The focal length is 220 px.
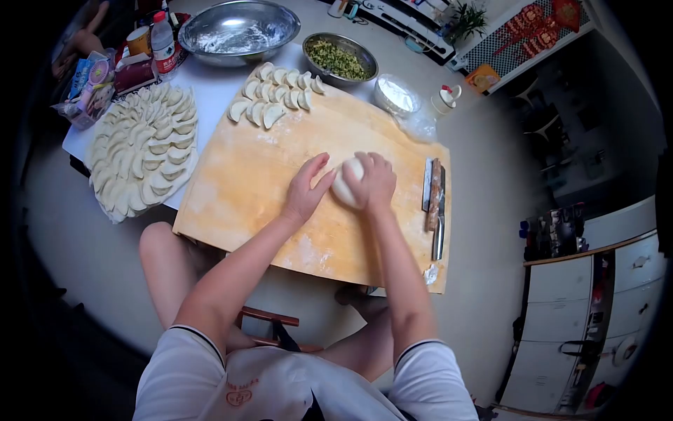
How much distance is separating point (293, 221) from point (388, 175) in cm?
21.8

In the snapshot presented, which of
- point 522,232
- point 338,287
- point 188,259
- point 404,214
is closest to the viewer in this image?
point 188,259

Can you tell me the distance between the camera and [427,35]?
1.553 m

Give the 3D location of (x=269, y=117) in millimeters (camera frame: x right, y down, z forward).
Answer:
(-169, -193, 429)

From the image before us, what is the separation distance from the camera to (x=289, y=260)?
1.306 feet

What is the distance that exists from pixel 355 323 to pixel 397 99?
74.7 centimetres

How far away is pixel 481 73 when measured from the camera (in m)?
1.942

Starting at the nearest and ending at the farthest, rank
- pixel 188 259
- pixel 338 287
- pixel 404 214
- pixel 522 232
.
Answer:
pixel 188 259
pixel 404 214
pixel 338 287
pixel 522 232

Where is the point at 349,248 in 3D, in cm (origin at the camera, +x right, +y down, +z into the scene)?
(0.9, 9.5, 45.4)

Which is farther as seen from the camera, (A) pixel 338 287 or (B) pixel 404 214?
(A) pixel 338 287

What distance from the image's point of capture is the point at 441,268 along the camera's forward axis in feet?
1.801

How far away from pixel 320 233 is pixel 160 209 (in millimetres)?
444

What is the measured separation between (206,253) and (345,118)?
0.524 metres

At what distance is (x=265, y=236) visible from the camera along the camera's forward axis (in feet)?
1.117

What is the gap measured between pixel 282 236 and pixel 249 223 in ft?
0.258

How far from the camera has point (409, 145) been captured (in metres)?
0.619

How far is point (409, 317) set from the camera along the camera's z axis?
0.317 meters

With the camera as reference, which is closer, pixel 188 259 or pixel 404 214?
pixel 188 259

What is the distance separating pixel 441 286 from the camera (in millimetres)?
538

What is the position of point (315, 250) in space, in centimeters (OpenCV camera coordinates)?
(-6.0, 9.4, 42.5)

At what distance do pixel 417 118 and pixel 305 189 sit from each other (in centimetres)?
47.6

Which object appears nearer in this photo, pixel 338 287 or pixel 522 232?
pixel 338 287

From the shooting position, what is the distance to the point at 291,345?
41.2 centimetres
